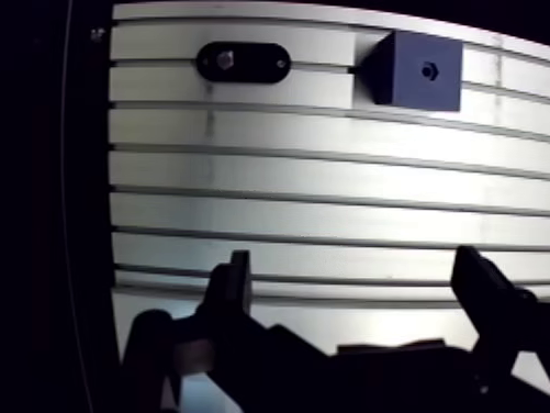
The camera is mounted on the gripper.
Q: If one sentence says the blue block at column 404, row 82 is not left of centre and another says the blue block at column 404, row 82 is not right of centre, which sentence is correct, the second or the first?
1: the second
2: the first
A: 2
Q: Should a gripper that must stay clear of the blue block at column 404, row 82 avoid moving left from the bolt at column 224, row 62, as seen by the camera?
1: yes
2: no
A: 2
